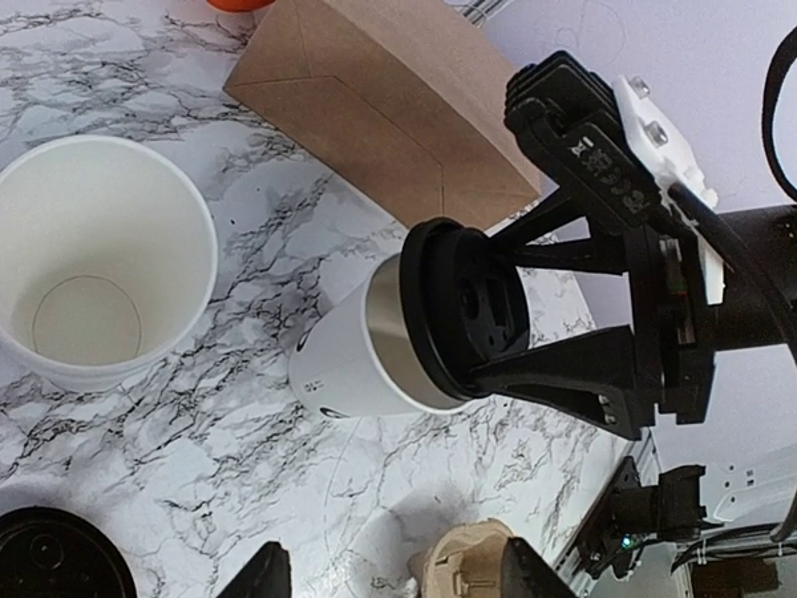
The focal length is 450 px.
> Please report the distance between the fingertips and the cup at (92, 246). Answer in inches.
7.8 inches
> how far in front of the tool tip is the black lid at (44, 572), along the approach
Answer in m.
0.029 meters
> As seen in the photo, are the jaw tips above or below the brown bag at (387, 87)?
below
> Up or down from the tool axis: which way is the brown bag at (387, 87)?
up
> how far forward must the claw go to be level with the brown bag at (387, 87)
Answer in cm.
28.5 centimeters
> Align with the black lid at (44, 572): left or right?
left
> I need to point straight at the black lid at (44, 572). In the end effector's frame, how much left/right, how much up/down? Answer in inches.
7.0 inches to the left, 3.6 inches down
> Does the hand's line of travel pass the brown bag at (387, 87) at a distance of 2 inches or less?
no
